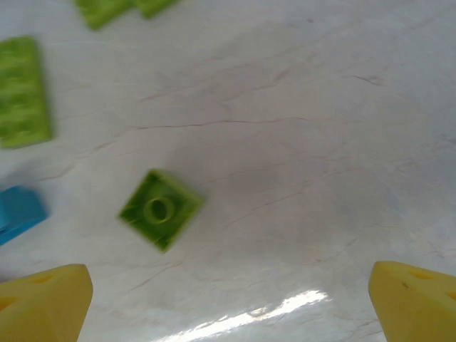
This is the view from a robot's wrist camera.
[INFO] offset from gripper axis to the lime green lego seen at column 24, row 119: 12 cm left and 3 cm up
[INFO] forward reach from the jaw tips to the lime green lego seen at column 24, row 119: 9 cm
